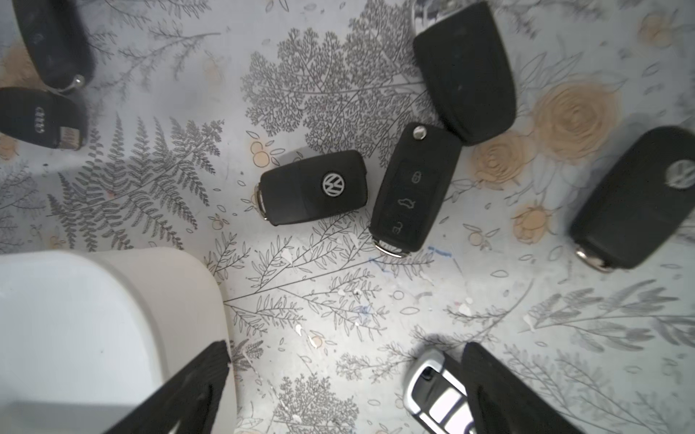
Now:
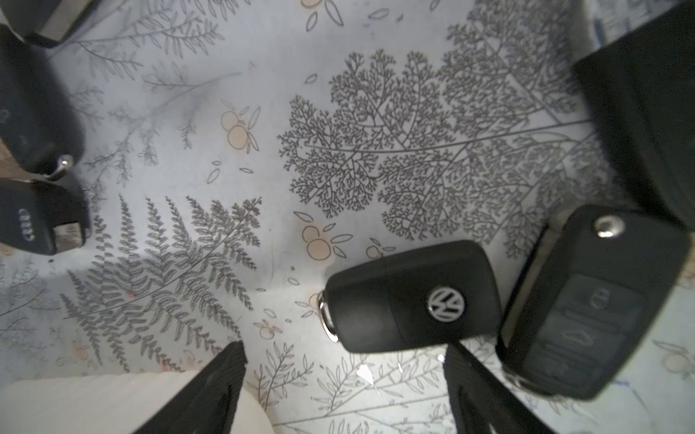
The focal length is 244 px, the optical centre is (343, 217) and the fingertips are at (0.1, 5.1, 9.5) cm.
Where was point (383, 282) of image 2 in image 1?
[296, 169]
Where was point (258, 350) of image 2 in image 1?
[209, 239]
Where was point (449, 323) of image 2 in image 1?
[334, 197]
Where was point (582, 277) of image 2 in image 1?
[407, 164]
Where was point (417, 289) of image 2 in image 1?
[316, 174]
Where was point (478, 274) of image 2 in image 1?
[354, 166]
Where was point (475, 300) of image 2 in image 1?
[351, 182]
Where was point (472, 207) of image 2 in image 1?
[360, 132]
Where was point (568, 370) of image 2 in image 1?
[402, 227]
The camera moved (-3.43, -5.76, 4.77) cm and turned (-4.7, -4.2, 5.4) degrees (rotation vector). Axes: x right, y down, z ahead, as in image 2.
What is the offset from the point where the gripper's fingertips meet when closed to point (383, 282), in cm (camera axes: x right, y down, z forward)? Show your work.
Match in image 1: (296, 169)
Lens distortion: small
Corrected for the turn = (296, 169) rotated by (4.7, 4.2, -5.4) degrees = (308, 152)
Shift in y = 152 − 282 = -130 px
Pixels from centre = 152 − 217 = -65 px
Depth = (focal length × move down − pixels from centre × move ahead) ÷ shift = (244 × (-5.76) − (-65) × 4.77) ÷ (-130) = (-1405.44 − (-310.05)) ÷ (-130) = -1095.39 ÷ (-130) = 8.4 cm
Right of the camera ≈ 1.4 cm
Down from the camera ≈ 2.1 cm
Offset = (right, down, depth) − fingertips = (1.4, 2.1, 8.4) − (0.1, 5.1, 9.5) = (1.3, -3.0, -1.1) cm
Is that point where the fingertips would close? no
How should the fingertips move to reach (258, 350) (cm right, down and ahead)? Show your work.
Match in image 1: (209, 239)
Lens distortion: small
Corrected for the turn = (209, 239) rotated by (4.7, 4.2, -5.4) degrees = (234, 230)
Shift in y = 230 − 350 = -120 px
Pixels from centre = 230 − 217 = 13 px
Depth = (focal length × move down − pixels from centre × move ahead) ÷ shift = (244 × (-5.76) − 13 × 4.77) ÷ (-120) = (-1405.44 − 62.01) ÷ (-120) = -1467.45 ÷ (-120) = 12.2 cm
Right of the camera ≈ -4.3 cm
Down from the camera ≈ 6.2 cm
Offset = (right, down, depth) − fingertips = (-4.3, 6.2, 12.2) − (0.1, 5.1, 9.5) = (-4.4, 1.1, 2.7) cm
Is that point where the fingertips would close? no
